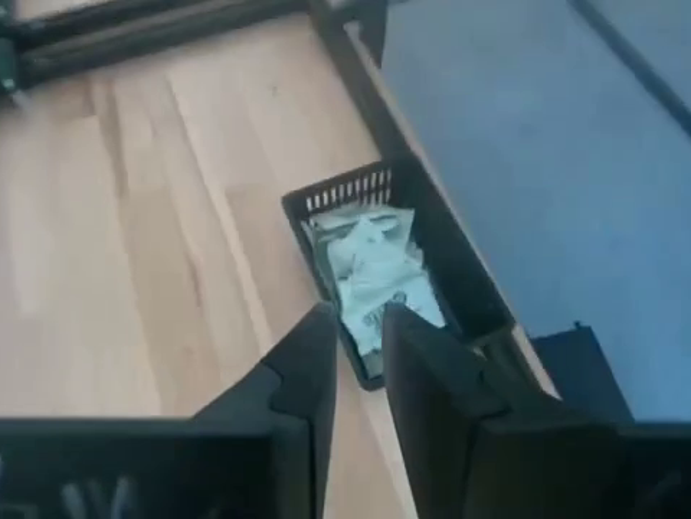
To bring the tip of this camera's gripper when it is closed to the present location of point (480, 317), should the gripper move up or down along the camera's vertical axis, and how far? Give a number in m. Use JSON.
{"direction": "down", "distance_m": 0.024}

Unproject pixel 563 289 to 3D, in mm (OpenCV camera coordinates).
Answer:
(572, 77, 1274)

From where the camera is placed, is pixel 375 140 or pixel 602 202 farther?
pixel 602 202

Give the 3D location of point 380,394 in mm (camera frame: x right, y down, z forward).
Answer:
(25, 97, 341)

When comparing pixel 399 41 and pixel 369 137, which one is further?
pixel 399 41

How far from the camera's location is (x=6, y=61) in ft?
1.393

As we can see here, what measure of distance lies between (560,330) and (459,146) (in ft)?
1.994

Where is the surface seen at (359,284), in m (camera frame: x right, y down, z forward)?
(0.009, 0.017, 0.316)

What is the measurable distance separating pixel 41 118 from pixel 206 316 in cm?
27.2

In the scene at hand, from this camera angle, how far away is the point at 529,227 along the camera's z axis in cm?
134.7

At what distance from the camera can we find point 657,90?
1.574 meters

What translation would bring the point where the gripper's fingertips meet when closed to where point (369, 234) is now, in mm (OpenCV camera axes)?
(14, -35, 221)

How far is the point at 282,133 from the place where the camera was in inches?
16.92

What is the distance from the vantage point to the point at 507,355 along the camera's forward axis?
0.337 meters

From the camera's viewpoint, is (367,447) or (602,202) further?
(602,202)

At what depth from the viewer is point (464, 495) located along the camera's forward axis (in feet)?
0.224

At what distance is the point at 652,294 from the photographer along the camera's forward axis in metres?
1.279

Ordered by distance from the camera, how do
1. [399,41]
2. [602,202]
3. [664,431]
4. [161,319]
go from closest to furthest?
[664,431]
[161,319]
[602,202]
[399,41]

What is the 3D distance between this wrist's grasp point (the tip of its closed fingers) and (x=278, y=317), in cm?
25.8

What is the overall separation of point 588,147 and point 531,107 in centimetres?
21.2

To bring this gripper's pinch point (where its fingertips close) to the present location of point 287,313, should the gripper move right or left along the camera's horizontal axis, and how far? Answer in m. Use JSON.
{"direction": "left", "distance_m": 0.048}

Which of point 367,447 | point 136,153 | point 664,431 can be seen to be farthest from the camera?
point 136,153

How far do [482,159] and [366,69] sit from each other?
1.078 metres

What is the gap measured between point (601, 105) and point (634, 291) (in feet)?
2.080

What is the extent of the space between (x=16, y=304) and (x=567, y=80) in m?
1.698

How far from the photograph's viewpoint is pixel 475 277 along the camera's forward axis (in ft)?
1.100

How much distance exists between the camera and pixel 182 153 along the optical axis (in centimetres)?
41.9
